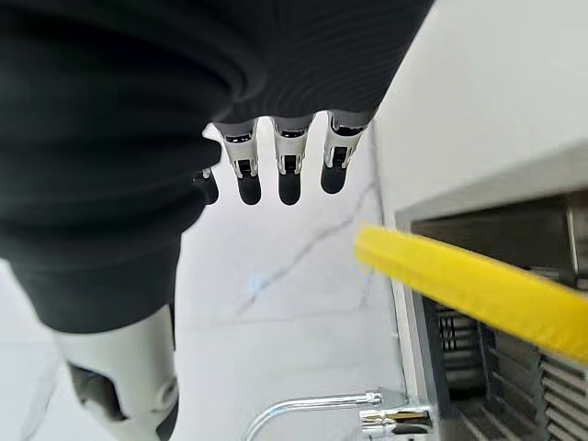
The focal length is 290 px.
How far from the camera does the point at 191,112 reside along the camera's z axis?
0.199 feet

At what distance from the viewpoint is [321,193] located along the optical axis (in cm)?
53.8

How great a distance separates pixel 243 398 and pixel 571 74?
652 millimetres

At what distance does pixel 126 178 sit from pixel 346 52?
0.191 feet

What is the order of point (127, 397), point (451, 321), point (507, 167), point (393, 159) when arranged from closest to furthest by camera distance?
1. point (127, 397)
2. point (507, 167)
3. point (451, 321)
4. point (393, 159)

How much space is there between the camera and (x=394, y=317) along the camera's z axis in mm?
526

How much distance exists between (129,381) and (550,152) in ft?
0.881

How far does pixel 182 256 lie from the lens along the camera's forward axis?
59.3 centimetres

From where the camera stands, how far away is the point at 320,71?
75mm

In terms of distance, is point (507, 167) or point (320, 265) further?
point (320, 265)

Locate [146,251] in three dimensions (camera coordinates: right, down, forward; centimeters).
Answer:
(-2.9, 0.4, 6.2)

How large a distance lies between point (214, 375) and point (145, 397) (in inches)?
23.29

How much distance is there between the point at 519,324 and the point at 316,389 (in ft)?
1.623

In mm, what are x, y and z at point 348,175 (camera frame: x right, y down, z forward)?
(125, -109, 527)

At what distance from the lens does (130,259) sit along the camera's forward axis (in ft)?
0.201

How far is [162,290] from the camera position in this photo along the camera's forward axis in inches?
2.72

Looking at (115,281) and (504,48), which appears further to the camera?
(504,48)

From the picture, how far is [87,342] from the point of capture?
63mm

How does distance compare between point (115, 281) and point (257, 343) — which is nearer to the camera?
point (115, 281)

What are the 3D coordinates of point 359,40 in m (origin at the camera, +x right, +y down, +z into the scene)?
(0.019, -0.045, 0.068)

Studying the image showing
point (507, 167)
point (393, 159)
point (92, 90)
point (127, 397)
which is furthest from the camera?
point (393, 159)

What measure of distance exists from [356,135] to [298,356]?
519 millimetres

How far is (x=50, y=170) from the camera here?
5.0 cm
